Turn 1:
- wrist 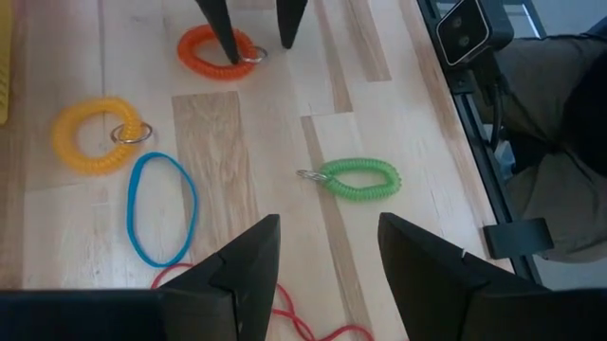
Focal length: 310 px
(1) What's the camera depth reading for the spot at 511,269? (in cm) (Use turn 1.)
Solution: around 23.3 cm
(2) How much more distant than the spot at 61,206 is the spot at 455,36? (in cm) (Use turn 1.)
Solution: around 7.4 cm
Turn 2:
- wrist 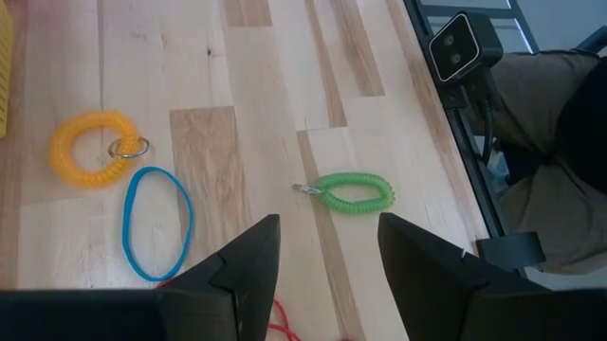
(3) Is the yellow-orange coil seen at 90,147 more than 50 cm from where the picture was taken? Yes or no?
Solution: no
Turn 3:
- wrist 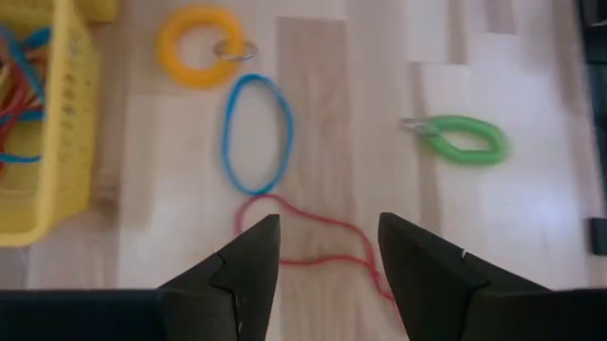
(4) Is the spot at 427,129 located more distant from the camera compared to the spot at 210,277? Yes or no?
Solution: yes
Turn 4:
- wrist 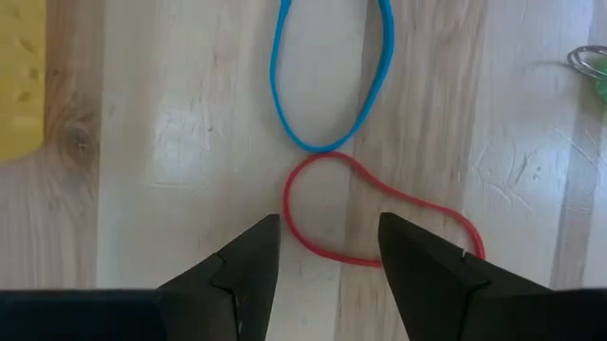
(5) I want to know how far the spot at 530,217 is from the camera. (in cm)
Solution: around 12.3 cm
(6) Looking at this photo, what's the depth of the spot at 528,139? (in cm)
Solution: around 12.0 cm
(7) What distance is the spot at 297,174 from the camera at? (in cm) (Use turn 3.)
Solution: around 18.6 cm
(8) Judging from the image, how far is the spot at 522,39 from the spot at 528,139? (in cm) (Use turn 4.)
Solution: around 3.9 cm
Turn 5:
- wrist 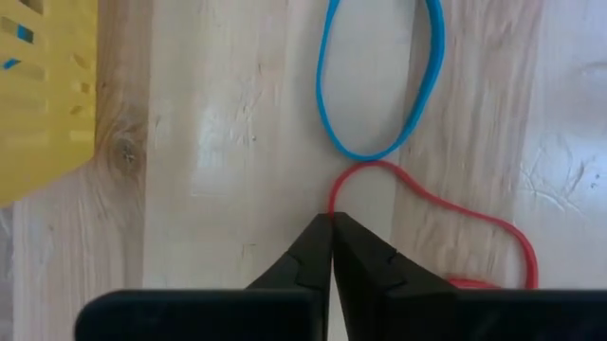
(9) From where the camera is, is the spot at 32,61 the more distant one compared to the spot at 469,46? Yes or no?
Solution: no
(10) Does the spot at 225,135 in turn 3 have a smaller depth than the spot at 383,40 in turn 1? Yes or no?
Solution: yes
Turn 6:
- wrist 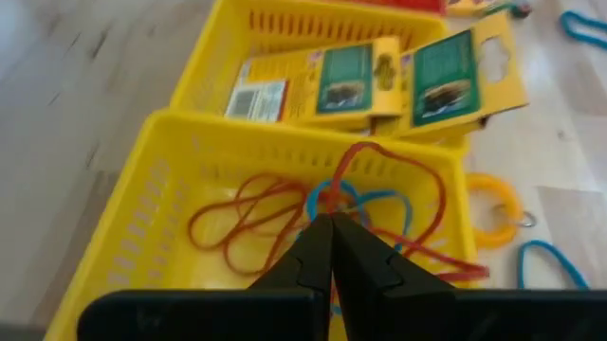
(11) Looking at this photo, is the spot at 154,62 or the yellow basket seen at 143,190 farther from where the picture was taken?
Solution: the spot at 154,62
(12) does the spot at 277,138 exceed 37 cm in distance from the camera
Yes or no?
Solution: no
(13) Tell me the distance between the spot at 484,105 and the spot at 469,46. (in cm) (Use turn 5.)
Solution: around 2.1 cm
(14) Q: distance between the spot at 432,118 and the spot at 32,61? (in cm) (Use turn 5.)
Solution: around 11.1 cm
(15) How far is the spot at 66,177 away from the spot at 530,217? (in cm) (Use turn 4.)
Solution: around 17.4 cm
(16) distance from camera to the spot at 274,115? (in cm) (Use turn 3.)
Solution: around 18.9 cm
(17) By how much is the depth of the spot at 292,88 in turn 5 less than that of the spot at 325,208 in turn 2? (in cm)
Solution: 12.0 cm
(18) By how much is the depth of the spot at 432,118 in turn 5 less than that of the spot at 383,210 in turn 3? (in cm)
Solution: 8.4 cm
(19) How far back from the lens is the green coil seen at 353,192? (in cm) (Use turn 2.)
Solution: around 23.0 cm
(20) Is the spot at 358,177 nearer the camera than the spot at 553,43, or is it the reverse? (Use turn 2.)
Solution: the spot at 358,177
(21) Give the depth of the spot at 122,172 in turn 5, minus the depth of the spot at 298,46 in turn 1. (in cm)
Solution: -14.9 cm
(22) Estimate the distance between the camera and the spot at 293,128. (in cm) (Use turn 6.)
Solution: around 14.8 cm
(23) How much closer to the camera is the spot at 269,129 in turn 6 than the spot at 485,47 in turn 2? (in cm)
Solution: 8.9 cm
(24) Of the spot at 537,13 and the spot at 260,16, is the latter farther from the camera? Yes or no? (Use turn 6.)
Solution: no
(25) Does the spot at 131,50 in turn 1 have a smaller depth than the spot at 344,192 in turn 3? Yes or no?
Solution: no
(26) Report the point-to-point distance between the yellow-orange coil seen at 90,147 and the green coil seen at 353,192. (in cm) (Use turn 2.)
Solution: around 18.2 cm
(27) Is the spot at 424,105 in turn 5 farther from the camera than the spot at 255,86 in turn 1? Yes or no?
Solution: no
